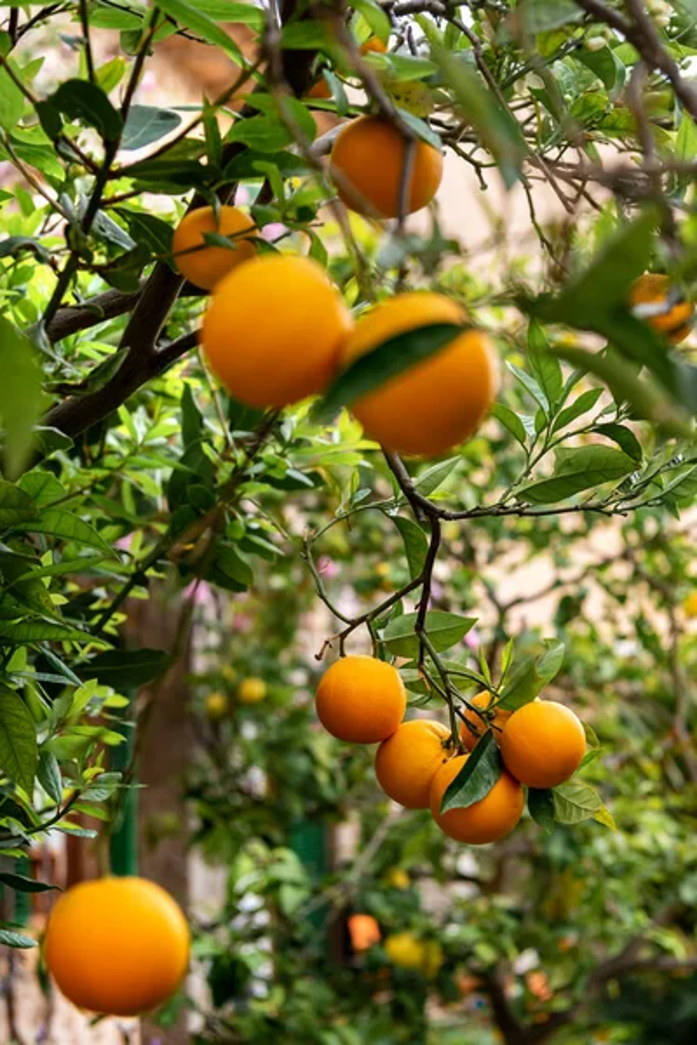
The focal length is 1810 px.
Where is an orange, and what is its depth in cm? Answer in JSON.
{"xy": [426, 384], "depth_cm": 82.0}
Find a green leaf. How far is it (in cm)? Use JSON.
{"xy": [483, 112], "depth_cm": 80.9}
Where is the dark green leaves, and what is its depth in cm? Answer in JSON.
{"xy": [387, 363], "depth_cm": 79.5}
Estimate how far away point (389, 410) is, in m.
0.82
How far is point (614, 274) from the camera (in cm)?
76.9
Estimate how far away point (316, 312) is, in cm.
82.4
